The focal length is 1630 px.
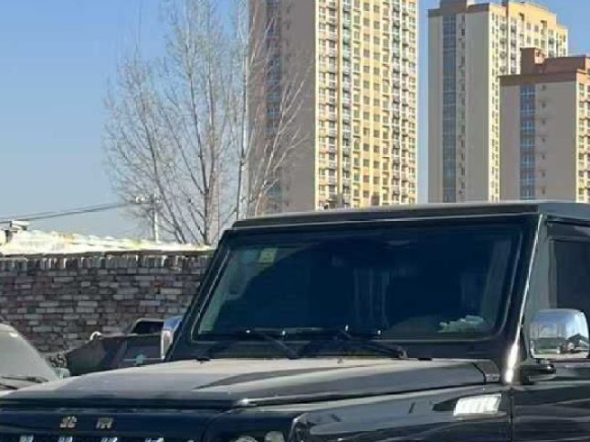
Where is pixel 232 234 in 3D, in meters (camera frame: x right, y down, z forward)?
(-0.29, 0.06, 7.70)

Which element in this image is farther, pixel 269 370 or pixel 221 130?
pixel 221 130

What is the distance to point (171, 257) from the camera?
24.0 meters

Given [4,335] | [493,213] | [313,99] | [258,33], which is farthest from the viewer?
[313,99]

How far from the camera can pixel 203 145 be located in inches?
1903

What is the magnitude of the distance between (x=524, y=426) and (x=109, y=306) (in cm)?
1840

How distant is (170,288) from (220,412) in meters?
18.2

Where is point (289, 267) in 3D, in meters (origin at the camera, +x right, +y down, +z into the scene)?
(-0.03, 0.21, 7.33)

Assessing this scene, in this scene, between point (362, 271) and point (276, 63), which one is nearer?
point (362, 271)

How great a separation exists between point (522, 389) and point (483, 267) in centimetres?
60

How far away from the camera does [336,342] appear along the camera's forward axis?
6.92m

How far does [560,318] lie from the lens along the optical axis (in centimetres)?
657

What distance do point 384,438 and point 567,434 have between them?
1.20 m

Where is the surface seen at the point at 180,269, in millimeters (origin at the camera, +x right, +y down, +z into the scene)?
(-1669, 714, 23831)

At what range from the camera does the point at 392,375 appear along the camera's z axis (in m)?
6.22

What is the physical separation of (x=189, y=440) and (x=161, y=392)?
13.1 inches

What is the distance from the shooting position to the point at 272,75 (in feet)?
171

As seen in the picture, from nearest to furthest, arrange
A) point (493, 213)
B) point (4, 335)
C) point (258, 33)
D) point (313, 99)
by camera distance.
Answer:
point (493, 213), point (4, 335), point (258, 33), point (313, 99)

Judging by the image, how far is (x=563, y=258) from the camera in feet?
23.1

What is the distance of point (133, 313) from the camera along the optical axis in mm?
24231

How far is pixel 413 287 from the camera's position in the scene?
6986 mm

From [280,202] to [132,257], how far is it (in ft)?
117

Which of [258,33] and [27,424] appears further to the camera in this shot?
[258,33]
